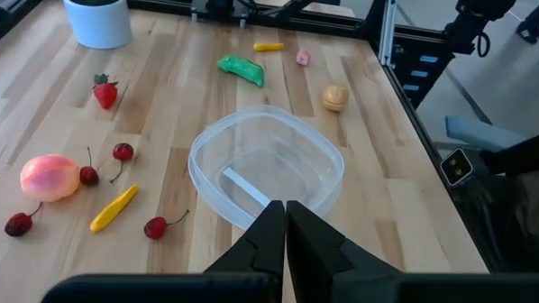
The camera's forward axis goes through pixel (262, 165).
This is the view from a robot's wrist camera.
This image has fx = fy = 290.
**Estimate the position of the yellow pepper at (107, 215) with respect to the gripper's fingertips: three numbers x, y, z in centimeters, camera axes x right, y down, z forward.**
(-18.2, 3.7, 21.2)

